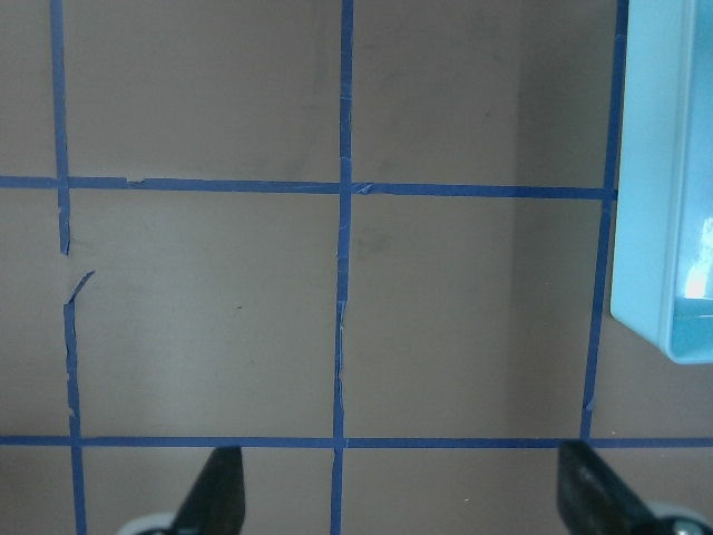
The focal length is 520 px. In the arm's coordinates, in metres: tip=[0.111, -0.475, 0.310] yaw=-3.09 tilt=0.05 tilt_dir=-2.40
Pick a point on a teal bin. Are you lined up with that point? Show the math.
Teal bin: pixel (662, 283)
Going straight down, the gripper lands at: (359, 303)
Gap right in the image ≈ 0.232 m
Gap up in the image ≈ 0.020 m
Image right, in the arm's axes = (cos(yaw), sin(yaw)) = (cos(-3.09), sin(-3.09)) = (-0.999, -0.052)
Image up, in the arm's axes = (-sin(yaw), cos(yaw)) = (0.052, -0.999)
Move = gap right × image right + gap up × image up = 0.232 × (-0.999, -0.052) + 0.020 × (0.052, -0.999) = (-0.231, -0.032) m
Target = tip + move = (0.111, -0.475) + (-0.231, -0.032) = (-0.120, -0.507) m
Length of the move = √((-0.231)² + (-0.032)²) = 0.233 m
Lined up (within 0.02 m)? 0.233 ≥ 0.02, so no
